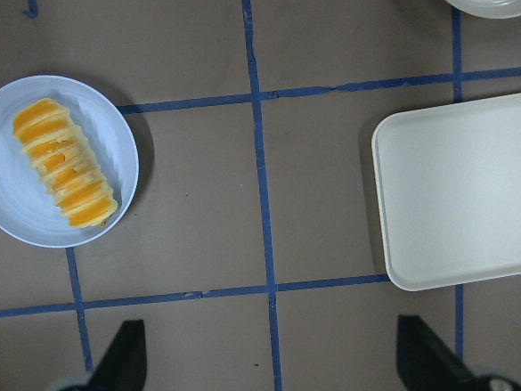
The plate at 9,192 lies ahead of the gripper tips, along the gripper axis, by 343 mm.
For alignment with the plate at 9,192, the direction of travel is left.
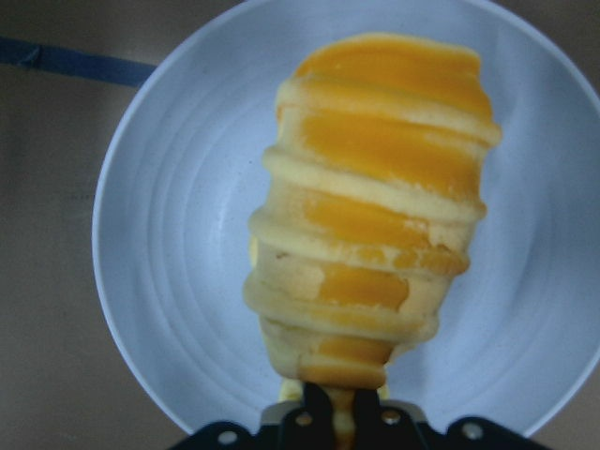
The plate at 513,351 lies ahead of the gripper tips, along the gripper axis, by 28 mm.
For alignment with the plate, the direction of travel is right.
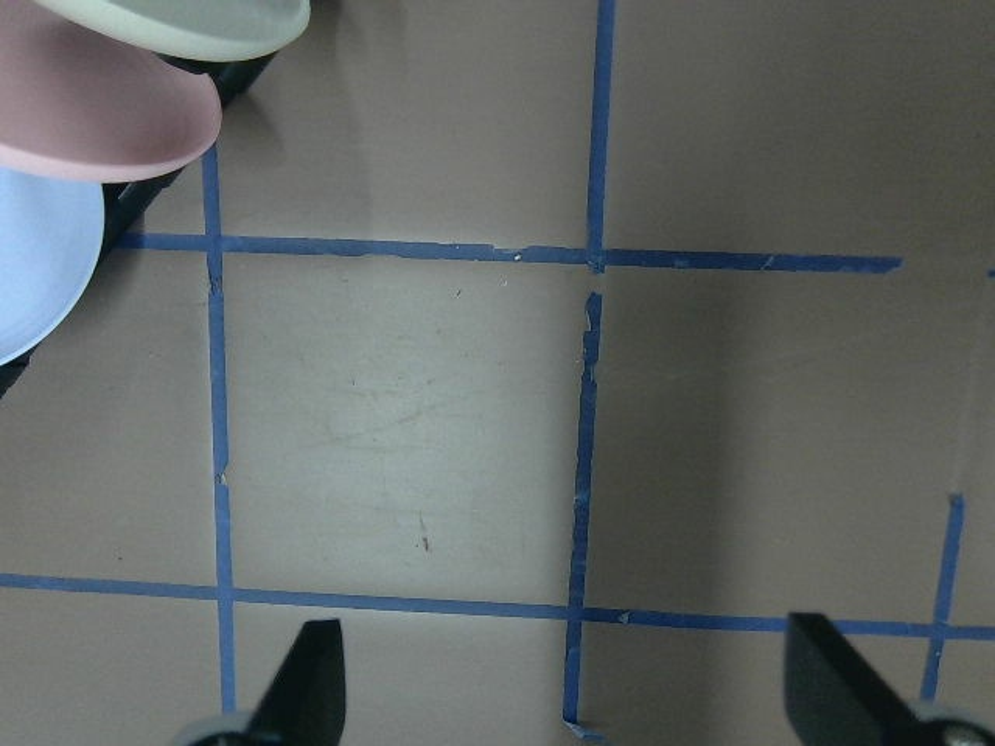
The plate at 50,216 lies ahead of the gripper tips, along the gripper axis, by 283 mm.
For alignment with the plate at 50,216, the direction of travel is left.
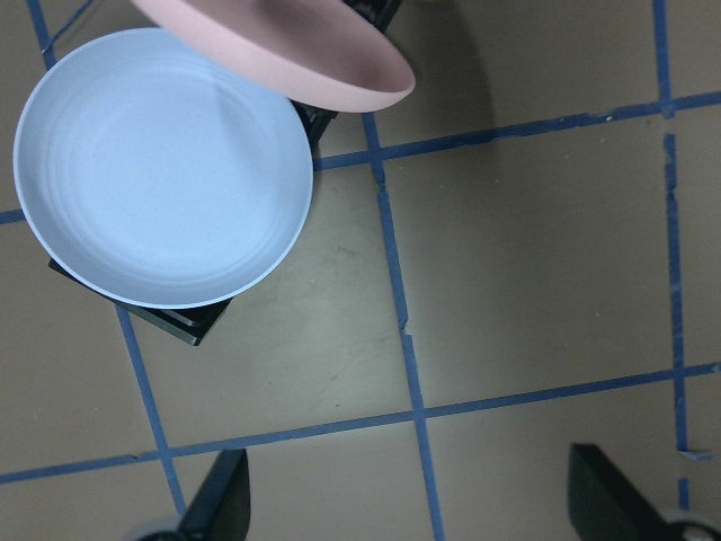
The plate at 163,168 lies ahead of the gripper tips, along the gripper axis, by 253 mm.
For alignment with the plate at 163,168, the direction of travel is left.
